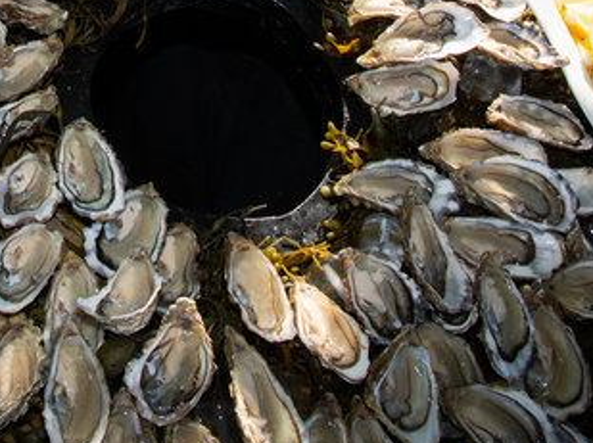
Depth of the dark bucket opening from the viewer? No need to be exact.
1083mm.
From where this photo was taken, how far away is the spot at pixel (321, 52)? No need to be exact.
953mm.
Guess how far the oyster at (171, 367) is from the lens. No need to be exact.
800mm.
